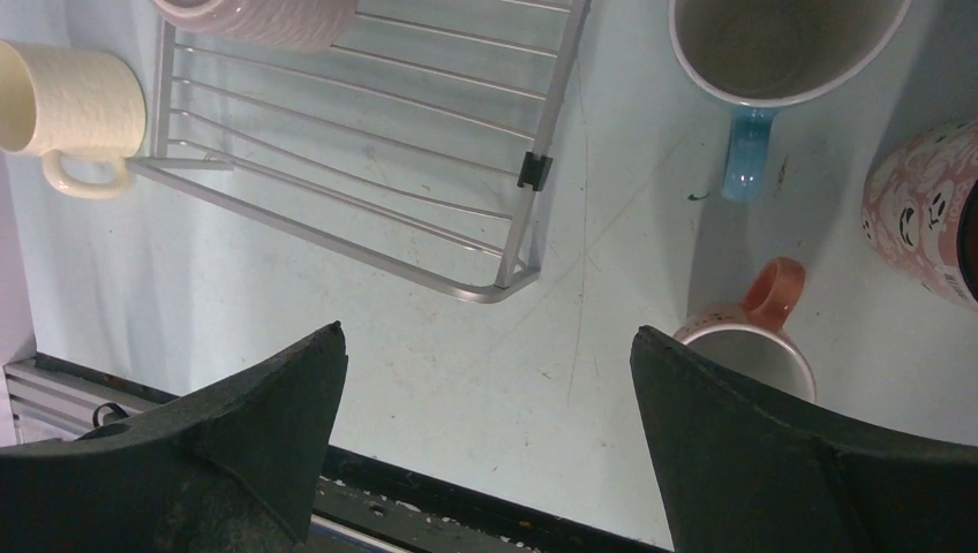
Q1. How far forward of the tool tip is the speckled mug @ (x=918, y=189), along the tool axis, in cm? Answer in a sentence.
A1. Moving straight along its axis, the tool tip reaches the level of the speckled mug @ (x=918, y=189) after 7.5 centimetres.

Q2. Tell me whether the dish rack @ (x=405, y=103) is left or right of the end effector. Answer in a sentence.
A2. In this image, the dish rack @ (x=405, y=103) sits on the gripper's left.

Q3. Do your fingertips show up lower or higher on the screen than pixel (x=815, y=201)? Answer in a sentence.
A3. The fingertips are lower in the shot.

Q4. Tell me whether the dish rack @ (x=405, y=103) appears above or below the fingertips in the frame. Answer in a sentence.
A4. In the frame, the dish rack @ (x=405, y=103) is above the fingertips.

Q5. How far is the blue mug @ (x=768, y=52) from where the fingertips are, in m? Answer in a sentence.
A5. The straight-line distance between the gripper tips and the blue mug @ (x=768, y=52) is 0.239 metres.

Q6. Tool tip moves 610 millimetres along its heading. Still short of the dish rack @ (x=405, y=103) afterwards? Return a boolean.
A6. False

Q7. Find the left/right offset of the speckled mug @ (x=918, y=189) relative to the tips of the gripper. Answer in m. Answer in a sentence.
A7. For the fingers to line up with the speckled mug @ (x=918, y=189), the hand should shift 0.178 metres to the right.

